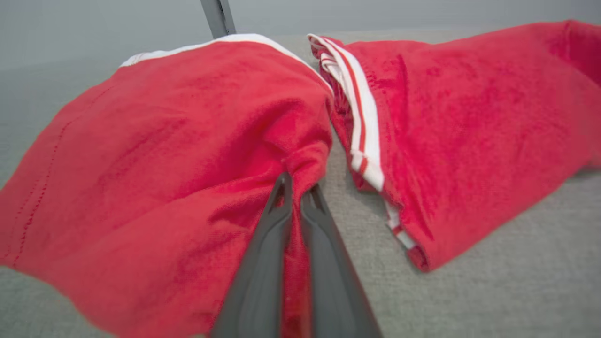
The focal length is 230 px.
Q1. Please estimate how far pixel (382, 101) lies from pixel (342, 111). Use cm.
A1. Approx. 3.1 cm

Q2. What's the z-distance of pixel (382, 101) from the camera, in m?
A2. Approx. 0.143 m

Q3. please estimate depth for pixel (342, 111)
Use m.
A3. Approx. 0.166 m

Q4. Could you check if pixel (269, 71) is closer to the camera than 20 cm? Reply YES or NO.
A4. YES

